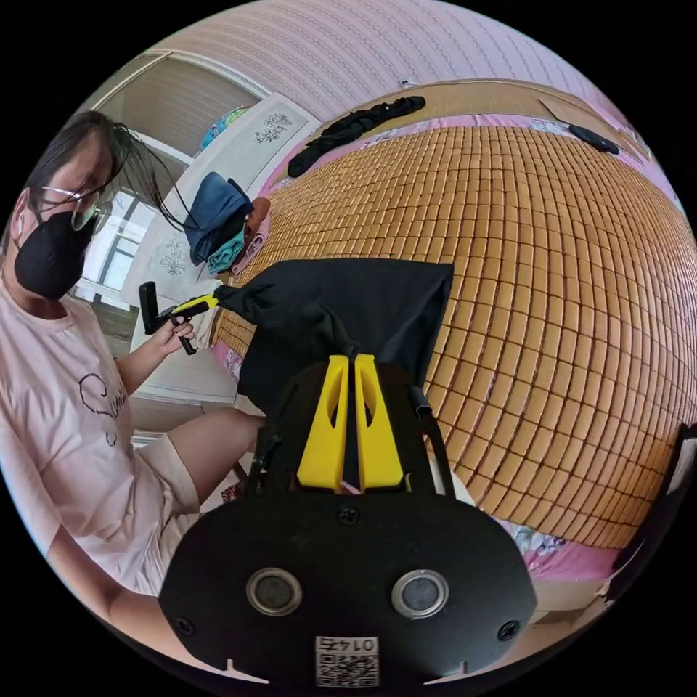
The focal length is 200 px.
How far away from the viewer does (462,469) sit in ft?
0.615

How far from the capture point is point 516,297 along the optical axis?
0.189 metres

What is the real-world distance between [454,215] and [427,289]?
153 millimetres

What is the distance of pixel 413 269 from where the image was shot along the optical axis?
28.1 centimetres

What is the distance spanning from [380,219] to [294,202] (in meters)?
0.481

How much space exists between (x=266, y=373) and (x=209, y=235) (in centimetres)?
55.1

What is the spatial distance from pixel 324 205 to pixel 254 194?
2.986 ft

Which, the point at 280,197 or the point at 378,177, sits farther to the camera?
the point at 280,197

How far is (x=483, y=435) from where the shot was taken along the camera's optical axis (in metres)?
0.185

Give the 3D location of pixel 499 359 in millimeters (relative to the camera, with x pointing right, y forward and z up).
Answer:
(174, 192, -4)

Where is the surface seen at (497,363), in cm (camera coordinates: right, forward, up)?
(17.1, 19.3, -0.9)

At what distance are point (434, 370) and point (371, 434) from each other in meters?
0.192

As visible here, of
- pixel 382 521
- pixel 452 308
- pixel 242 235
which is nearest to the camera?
pixel 382 521

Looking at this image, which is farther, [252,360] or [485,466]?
[252,360]

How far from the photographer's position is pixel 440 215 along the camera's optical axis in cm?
27.6

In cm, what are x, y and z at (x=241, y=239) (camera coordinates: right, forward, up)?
(-36.4, 59.3, 40.1)

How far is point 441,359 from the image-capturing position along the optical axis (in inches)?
9.16

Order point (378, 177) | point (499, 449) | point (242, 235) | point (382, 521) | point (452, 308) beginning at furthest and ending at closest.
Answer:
point (242, 235)
point (378, 177)
point (452, 308)
point (499, 449)
point (382, 521)

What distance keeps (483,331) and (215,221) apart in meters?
0.776

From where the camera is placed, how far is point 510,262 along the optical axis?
0.199 metres

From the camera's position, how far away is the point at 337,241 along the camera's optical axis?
1.349 feet

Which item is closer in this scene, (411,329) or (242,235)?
(411,329)

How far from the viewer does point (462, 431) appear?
0.655 ft
